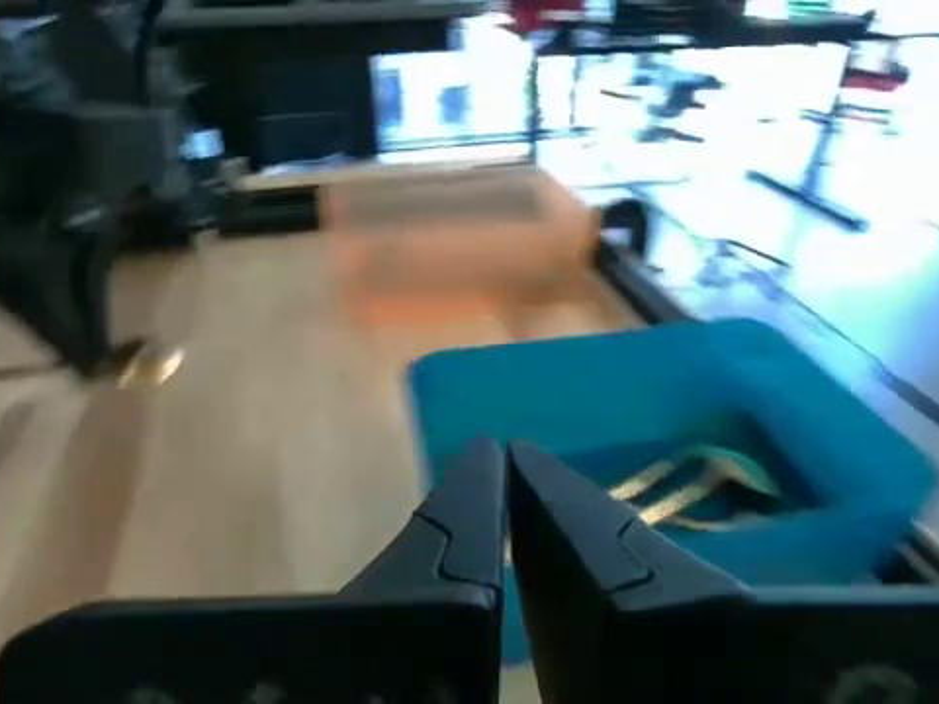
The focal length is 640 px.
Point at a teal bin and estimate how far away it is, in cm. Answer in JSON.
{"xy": [621, 397], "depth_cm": 32.1}
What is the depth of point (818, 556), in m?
0.223
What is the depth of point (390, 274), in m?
0.424
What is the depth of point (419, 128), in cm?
344.0
